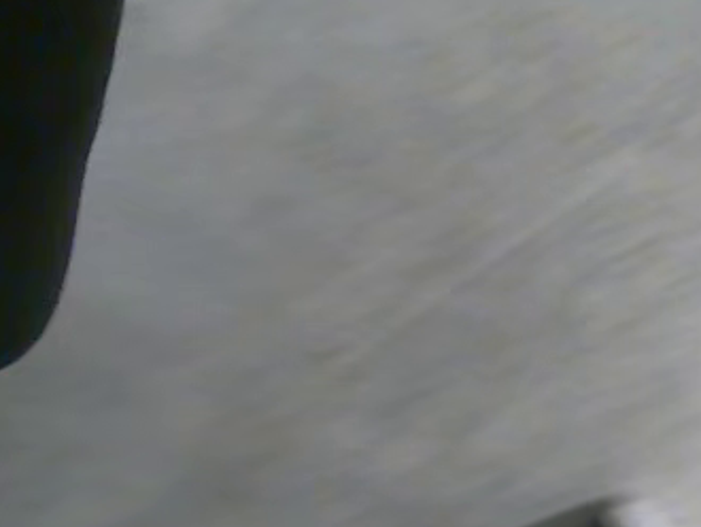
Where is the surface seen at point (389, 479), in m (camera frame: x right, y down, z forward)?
(0.048, 0.255, 0.991)

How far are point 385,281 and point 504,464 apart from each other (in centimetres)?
33.1

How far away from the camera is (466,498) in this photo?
1.034m

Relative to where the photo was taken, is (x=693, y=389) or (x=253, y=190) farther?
(x=693, y=389)

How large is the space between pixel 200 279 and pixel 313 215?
12.1cm

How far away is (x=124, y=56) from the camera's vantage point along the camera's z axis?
0.664m

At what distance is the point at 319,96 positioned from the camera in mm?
704

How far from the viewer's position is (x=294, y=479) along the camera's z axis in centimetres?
96.5

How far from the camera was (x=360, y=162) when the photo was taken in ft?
2.437

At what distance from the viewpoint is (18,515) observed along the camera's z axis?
3.061 ft

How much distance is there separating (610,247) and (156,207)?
0.444 meters

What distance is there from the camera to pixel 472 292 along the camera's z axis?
84.6cm

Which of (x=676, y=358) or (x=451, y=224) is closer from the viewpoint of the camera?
(x=451, y=224)

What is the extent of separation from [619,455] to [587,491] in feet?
0.229

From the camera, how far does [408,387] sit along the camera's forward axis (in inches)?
35.81

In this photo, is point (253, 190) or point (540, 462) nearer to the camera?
point (253, 190)

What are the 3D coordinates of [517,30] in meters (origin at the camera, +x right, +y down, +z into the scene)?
(0.140, -0.195, 0.691)

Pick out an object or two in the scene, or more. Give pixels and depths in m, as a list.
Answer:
- grey wall [472,298]: 0.850 m
